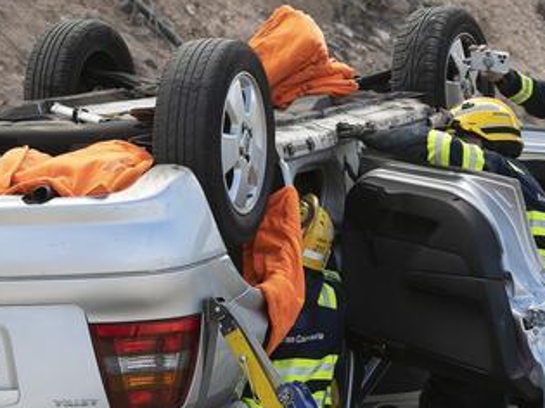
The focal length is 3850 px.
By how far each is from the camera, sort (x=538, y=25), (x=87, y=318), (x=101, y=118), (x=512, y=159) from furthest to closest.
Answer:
1. (x=538, y=25)
2. (x=512, y=159)
3. (x=101, y=118)
4. (x=87, y=318)

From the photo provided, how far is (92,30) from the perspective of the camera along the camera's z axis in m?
15.4

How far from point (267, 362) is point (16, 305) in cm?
73

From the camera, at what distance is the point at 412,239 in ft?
40.6

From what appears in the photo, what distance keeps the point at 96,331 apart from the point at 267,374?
1.75 feet

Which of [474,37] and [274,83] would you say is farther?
[474,37]

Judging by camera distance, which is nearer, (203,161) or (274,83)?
(203,161)

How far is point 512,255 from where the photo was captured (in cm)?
1220

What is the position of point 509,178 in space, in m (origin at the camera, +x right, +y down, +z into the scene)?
(0.78, -0.08, 12.75)

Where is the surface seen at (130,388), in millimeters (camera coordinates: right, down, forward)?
(-372, 483, 10132)

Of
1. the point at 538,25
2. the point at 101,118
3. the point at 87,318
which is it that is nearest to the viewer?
the point at 87,318

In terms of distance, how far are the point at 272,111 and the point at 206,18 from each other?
28.8m

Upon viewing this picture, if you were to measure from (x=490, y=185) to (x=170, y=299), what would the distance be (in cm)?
257

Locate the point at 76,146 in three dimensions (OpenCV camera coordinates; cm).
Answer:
(-58, -17, 1149)

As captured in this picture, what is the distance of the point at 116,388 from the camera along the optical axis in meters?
10.1

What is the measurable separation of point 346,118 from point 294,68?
30 centimetres

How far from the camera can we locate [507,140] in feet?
46.2

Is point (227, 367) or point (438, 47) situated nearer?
point (227, 367)

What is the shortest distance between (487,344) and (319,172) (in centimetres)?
126

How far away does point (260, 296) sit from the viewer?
11.0 metres

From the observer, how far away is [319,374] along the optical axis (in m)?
11.7

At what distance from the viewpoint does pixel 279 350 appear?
11.6 metres

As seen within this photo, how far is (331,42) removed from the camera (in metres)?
44.2
